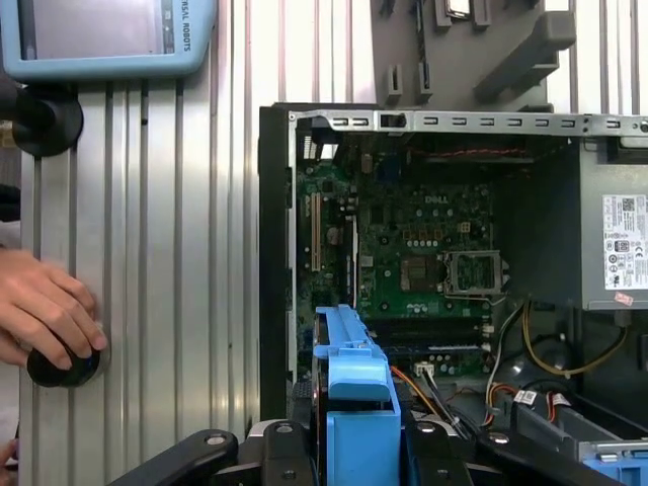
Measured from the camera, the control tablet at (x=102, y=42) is 43.4 cm away.
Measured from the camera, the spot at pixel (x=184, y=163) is 46.5 cm away.
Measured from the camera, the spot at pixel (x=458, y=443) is 11.5 cm away.
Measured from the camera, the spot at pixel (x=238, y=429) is 46.0 cm away.
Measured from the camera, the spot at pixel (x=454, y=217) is 45.9 cm away.
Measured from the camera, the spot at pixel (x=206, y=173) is 46.6 cm away.
